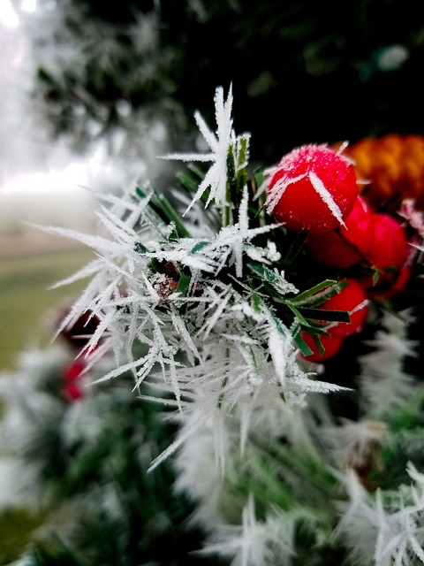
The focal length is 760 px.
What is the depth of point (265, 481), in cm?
19.8
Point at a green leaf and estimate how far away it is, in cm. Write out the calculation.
Location: (325, 314)
Edges: (287, 303), (350, 317)
Apparent size = sqrt((350 - 287)**2 + (317 - 303)**2) = 65 px
Physical size ~ 1.2 cm
Distance from the camera = focal length * physical size / apparent size = 760 * 1.2 / 65 = 14.0 cm
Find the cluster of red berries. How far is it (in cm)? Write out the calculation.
Location: (338, 233)
Edges: (305, 145), (363, 324)
Apparent size = sqrt((363 - 305)**2 + (324 - 145)**2) = 188 px
Physical size ~ 3.7 cm
Distance from the camera = focal length * physical size / apparent size = 760 * 3.7 / 188 = 15.0 cm
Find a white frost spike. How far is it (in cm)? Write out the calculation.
Location: (326, 196)
Edges: (310, 172), (345, 226)
Apparent size = sqrt((345 - 310)**2 + (226 - 172)**2) = 64 px
Physical size ~ 1.1 cm
Distance from the camera = focal length * physical size / apparent size = 760 * 1.1 / 64 = 13.1 cm
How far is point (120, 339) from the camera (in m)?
0.14
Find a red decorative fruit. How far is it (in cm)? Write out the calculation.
Location: (313, 189)
Edges: (276, 219), (347, 160)
Apparent size = sqrt((347 - 276)**2 + (219 - 160)**2) = 92 px
Physical size ~ 1.7 cm
Distance from the camera = focal length * physical size / apparent size = 760 * 1.7 / 92 = 14.0 cm
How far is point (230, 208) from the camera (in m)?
0.14
